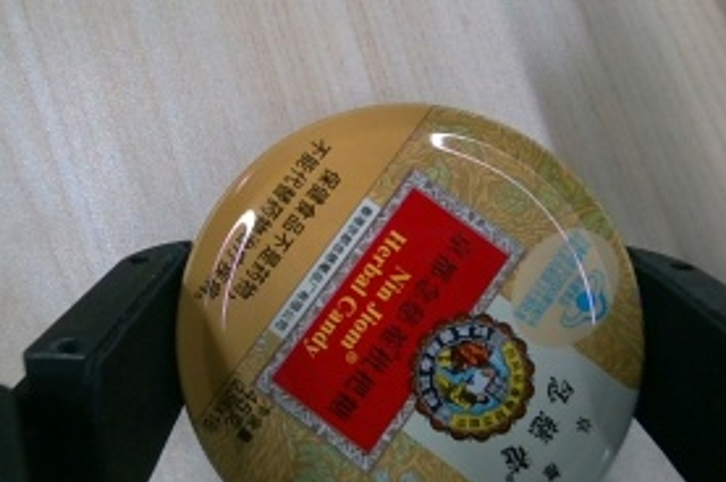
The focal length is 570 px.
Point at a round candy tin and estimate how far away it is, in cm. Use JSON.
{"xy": [410, 341], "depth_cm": 8.5}
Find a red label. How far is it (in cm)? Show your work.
Pixel: (418, 278)
Edge pixels: (320, 415), (461, 223)
Span in the image = √((461 − 320)² + (415 − 223)²) = 238 px
True span ≈ 3.6 cm
Distance = focal length × true span ÷ span in the image = 570 × 3.6 ÷ 238 = 8.6 cm
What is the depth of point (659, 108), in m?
0.114
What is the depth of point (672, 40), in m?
0.116
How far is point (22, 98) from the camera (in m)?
0.115
